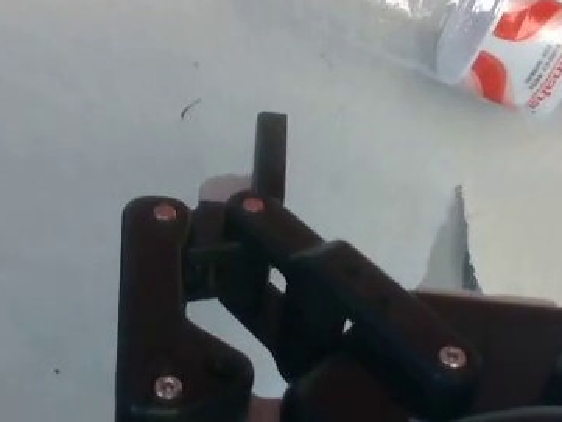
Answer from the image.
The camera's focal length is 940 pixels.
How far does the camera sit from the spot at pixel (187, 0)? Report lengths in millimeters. 483
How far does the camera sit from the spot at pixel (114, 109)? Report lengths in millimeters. 516
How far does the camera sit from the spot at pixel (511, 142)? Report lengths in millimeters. 515
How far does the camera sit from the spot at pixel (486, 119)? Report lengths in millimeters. 508
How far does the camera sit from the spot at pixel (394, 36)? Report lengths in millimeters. 482
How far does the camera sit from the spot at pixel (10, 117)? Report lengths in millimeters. 521
